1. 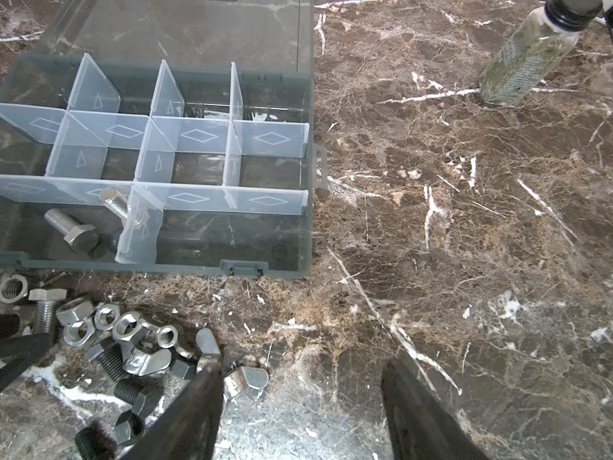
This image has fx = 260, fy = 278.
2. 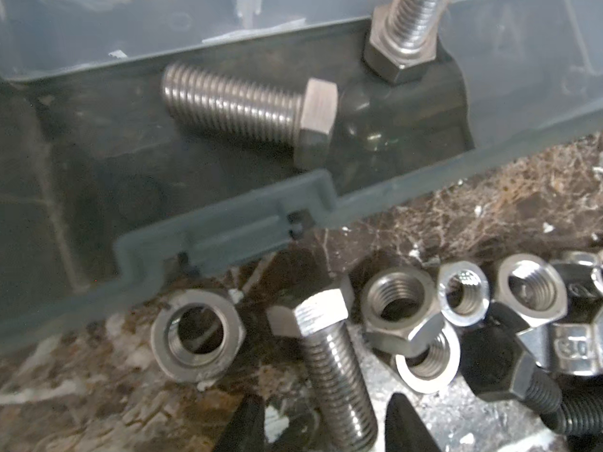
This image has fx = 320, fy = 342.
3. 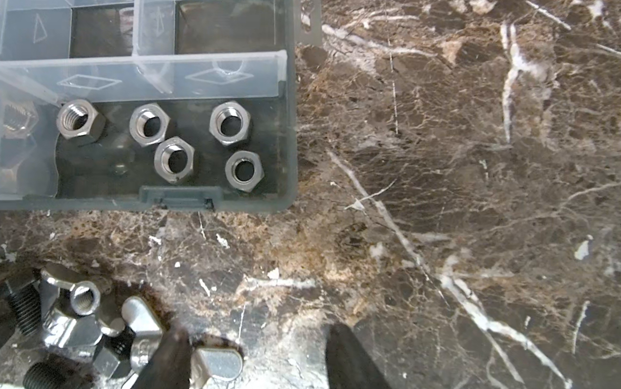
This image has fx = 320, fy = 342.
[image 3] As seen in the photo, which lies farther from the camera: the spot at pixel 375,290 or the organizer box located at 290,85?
Looks like the spot at pixel 375,290.

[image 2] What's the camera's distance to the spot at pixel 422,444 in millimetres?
70 mm from the camera.

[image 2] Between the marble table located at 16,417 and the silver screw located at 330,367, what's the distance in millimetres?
Straight line: 88 mm.

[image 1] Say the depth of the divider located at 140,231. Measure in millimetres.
The divider located at 140,231 sits about 222 mm away.

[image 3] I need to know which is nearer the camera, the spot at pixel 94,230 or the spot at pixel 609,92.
Closer: the spot at pixel 94,230

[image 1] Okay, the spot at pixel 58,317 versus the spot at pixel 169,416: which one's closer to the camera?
the spot at pixel 169,416

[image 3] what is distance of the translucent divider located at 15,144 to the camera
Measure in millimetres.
That's 146 mm.

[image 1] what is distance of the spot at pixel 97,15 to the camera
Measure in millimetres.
Looks like 333 mm.

